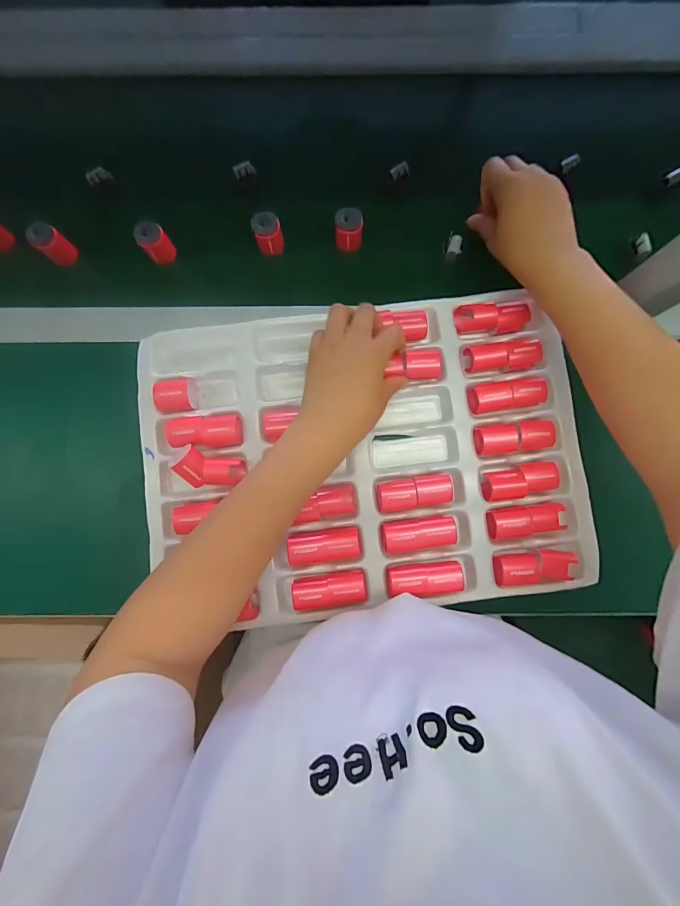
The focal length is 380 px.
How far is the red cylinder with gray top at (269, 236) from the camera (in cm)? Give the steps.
Endpoints: (262, 211), (273, 256)
Physical size ≈ 5.2 cm
Size in the image = √((273 - 262)² + (256 - 211)²) = 46 px
Distance from the camera = focal length × physical size / size in the image = 380 × 5.2 / 46 = 43.0 cm
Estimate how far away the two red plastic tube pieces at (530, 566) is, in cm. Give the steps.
Endpoints: (493, 572), (578, 563)
Physical size ≈ 8.4 cm
Size in the image = √((578 - 493)² + (572 - 563)²) = 85 px
Distance from the camera = focal length × physical size / size in the image = 380 × 8.4 / 85 = 37.6 cm
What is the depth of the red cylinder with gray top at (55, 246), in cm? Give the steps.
Endpoints: (28, 226), (76, 262)
Physical size ≈ 6.8 cm
Size in the image = √((76 - 28)² + (262 - 226)²) = 60 px
Distance from the camera = focal length × physical size / size in the image = 380 × 6.8 / 60 = 43.1 cm
